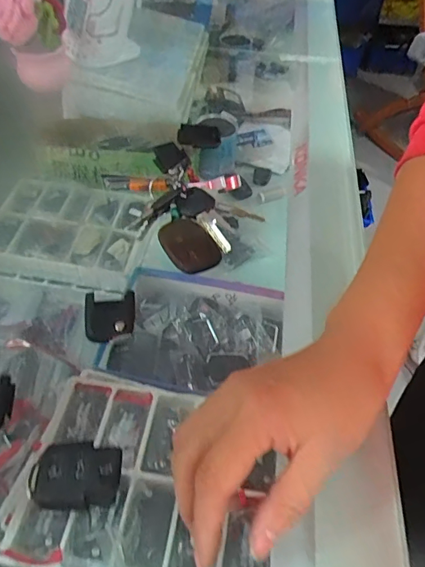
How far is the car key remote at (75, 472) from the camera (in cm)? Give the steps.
Edges: (29, 476), (121, 476)
Actual size ≈ 4.8 cm
Size in pixels = 121 - 29 = 92 px
Focal length ≈ 450 px
Distance from the camera = focal length · actual size / size in pixels = 450 · 4.8 / 92 = 23.5 cm
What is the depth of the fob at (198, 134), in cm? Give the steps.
Edges: (176, 136), (221, 136)
Actual size ≈ 4.6 cm
Size in pixels = 221 - 176 = 45 px
Distance from the camera = focal length · actual size / size in pixels = 450 · 4.6 / 45 = 46.0 cm
